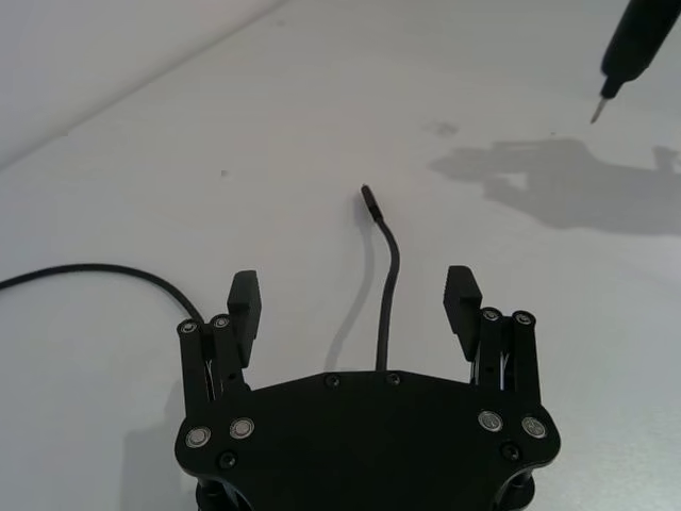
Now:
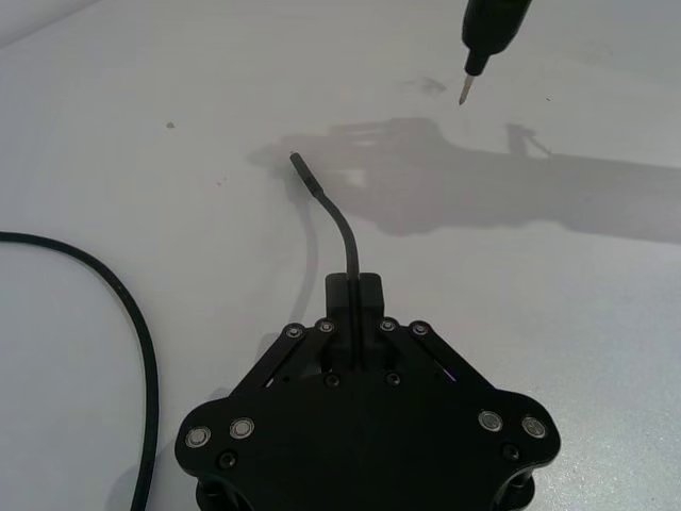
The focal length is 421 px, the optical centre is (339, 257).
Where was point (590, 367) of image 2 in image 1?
[578, 372]
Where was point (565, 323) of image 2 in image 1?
[555, 335]
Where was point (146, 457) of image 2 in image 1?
hidden
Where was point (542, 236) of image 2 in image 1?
[533, 263]
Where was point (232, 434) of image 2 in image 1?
on the gripper
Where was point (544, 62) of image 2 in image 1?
[532, 113]
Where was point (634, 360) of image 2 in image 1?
[618, 365]
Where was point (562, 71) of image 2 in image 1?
[548, 120]
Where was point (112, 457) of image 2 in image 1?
hidden
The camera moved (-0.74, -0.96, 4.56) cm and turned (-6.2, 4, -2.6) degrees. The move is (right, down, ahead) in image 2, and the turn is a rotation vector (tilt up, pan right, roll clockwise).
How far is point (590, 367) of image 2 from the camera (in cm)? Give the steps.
Same point in image 1: (578, 372)
Lens distortion: small
Without the rotation = (578, 372) rotated by (6.2, -4, 2.6) degrees = (531, 331)
Parallax in x = 531 - 590 = -59 px
Pixels from centre = 531 - 339 = 192 px
Depth = (focal length · move right - pixels from centre · move ahead) / parallax = (421 · (-0.74) - 192 · 4.56) / (-59) = (-311.54 - 875.52) / (-59) = -1187.06 / (-59) = 20.1 cm
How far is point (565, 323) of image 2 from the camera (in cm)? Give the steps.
Same point in image 1: (555, 335)
Lens distortion: small
Without the rotation = (555, 335) rotated by (6.2, -4, 2.6) degrees = (514, 295)
Parallax in x = 514 - 565 = -51 px
Pixels from centre = 514 - 339 = 175 px
Depth = (focal length · move right - pixels from centre · move ahead) / parallax = (421 · (-0.74) - 175 · 4.56) / (-51) = (-311.54 - 798) / (-51) = -1109.54 / (-51) = 21.8 cm
